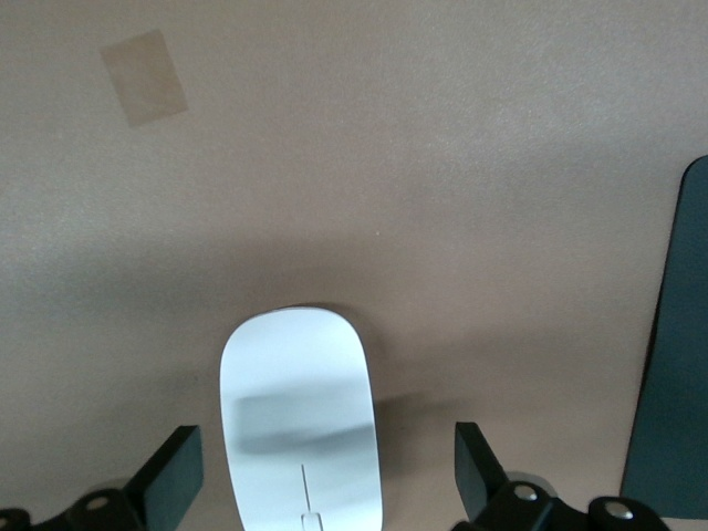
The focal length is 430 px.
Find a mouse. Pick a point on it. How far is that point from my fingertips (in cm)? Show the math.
Where the fingertips would meet: pixel (330, 432), depth ≈ 16.4 cm
Mouse: pixel (295, 386), depth ≈ 16.3 cm
Ahead = object depth − fingertip depth = 16.3 − 16.4 = -0.1 cm
Right of the fingertips ≈ -1.3 cm
Down from the fingertips ≈ -1.8 cm
Straight-line distance = √(ahead² + right² + down²) = √((-0.1)² + (-1.3)² + (-1.8)²) = 2.2 cm
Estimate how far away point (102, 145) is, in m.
0.162
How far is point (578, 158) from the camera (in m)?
0.170
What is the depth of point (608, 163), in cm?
17.1
